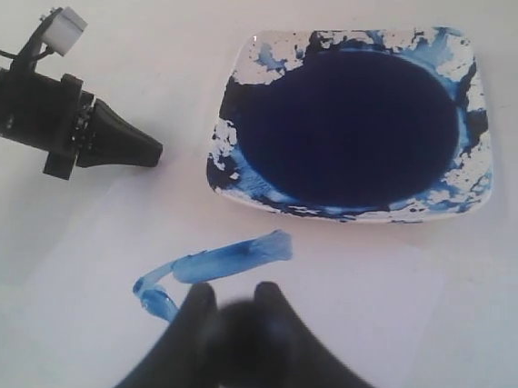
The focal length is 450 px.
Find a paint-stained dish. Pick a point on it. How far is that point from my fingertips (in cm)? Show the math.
Where the fingertips would meet: at (232, 324), depth ~ 12.0 cm
Paint-stained dish: at (355, 124), depth ~ 42.5 cm
Forward = object depth - fingertip depth = 42.5 - 12.0 = 30.5 cm
Right of the fingertips ~ 12.1 cm
Down from the fingertips ~ -10.3 cm
Straight-line distance = sqrt(forward**2 + right**2 + down**2) = sqrt(30.5**2 + 12.1**2 + (-10.3)**2) = 34.4 cm
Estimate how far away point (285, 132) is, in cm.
43.7
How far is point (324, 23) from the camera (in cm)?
53.2
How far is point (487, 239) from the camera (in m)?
0.343
